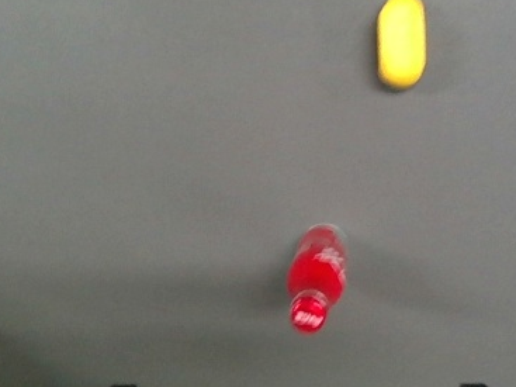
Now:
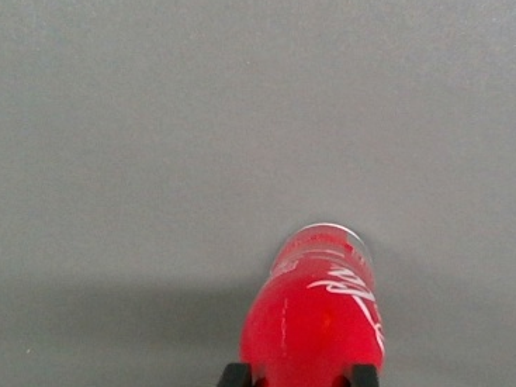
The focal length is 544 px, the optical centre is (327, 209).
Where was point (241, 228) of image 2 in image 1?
[275, 230]
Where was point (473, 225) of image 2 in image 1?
[393, 226]
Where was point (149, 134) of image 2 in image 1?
[228, 183]
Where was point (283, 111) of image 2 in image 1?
[295, 171]
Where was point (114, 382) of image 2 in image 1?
[210, 310]
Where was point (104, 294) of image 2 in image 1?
[205, 265]
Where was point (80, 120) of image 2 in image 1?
[192, 177]
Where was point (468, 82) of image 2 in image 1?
[388, 154]
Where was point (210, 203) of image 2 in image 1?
[259, 217]
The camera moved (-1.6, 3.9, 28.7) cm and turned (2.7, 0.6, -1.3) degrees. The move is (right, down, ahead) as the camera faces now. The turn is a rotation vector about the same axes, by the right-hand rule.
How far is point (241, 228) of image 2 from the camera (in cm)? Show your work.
Same point in image 1: (275, 230)
Lens distortion: small
With the camera's turn undone = (275, 230) rotated by (-2.7, -0.6, 1.3) degrees = (268, 255)
Parallax in x = 268 − 241 = 27 px
Pixels from centre = 268 − 327 = -59 px
Depth = (focal length × move right − pixels from centre × move ahead) / parallax = (544 × (-1.6) − (-59) × 28.7) / 27 = (-870.4 − (-1693.3)) / 27 = 822.9 / 27 = 30.5 cm
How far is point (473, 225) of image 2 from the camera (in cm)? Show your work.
Same point in image 1: (393, 226)
Lens distortion: small
With the camera's turn undone = (393, 226) rotated by (-2.7, -0.6, 1.3) degrees = (387, 253)
Parallax in x = 387 − 473 = -86 px
Pixels from centre = 387 − 327 = 60 px
Depth = (focal length × move right − pixels from centre × move ahead) / parallax = (544 × (-1.6) − 60 × 28.7) / (-86) = (-870.4 − 1722) / (-86) = -2592.4 / (-86) = 30.1 cm
